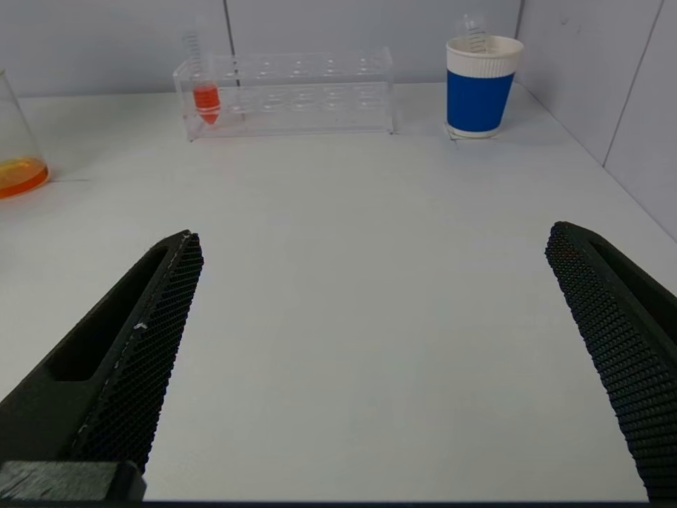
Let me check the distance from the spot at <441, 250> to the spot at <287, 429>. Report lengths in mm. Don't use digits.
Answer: one hundred eighty-three millimetres
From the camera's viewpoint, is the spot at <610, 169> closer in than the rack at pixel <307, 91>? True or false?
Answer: true
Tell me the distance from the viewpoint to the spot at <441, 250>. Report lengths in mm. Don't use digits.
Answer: three hundred fifty-two millimetres
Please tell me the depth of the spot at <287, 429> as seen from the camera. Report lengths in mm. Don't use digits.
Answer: two hundred thirty-six millimetres
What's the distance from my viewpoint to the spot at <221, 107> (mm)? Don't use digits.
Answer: five hundred twenty-seven millimetres
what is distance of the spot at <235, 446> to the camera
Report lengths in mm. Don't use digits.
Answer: two hundred twenty-nine millimetres
